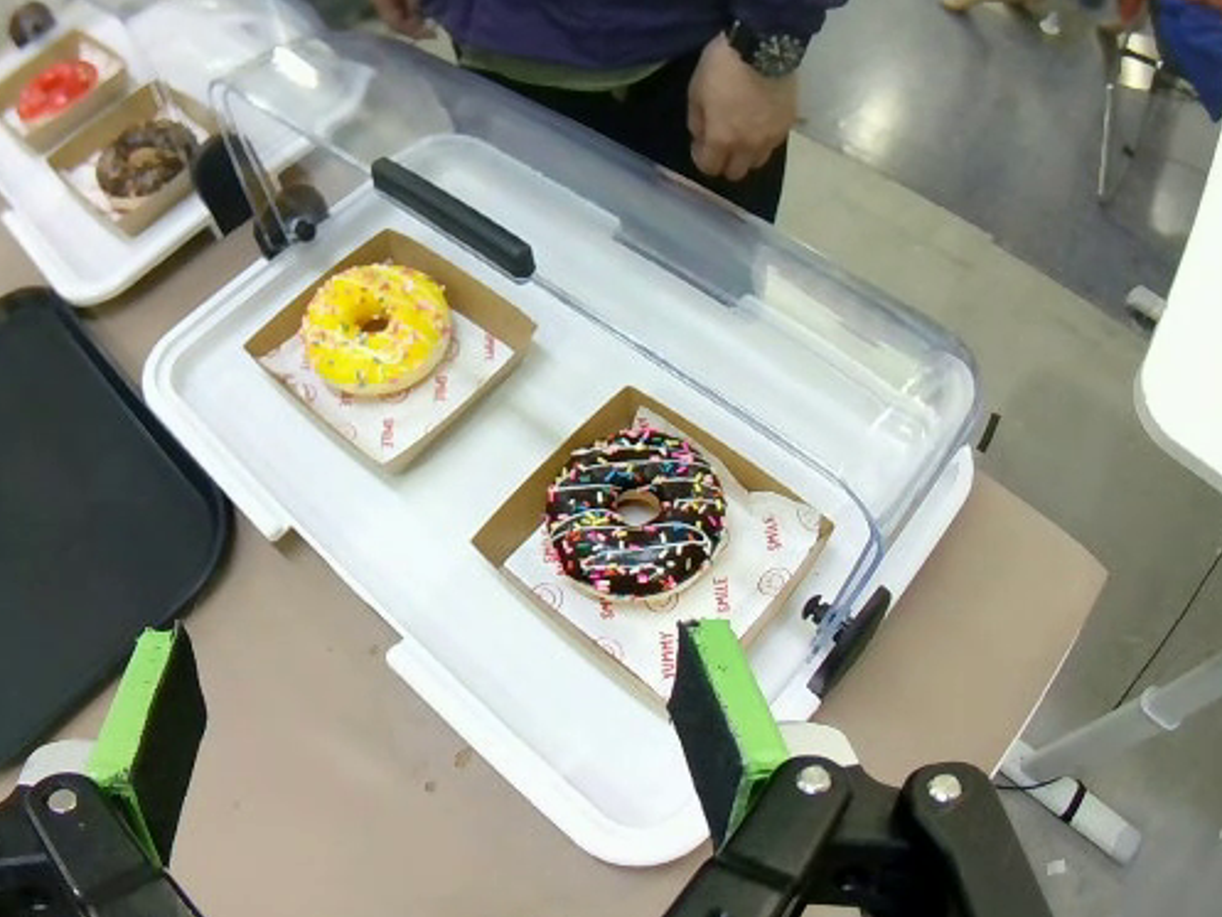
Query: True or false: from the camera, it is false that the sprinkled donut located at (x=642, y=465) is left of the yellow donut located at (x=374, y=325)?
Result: true
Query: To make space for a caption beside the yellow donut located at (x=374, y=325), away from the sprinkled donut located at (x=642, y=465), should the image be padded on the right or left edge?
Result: left
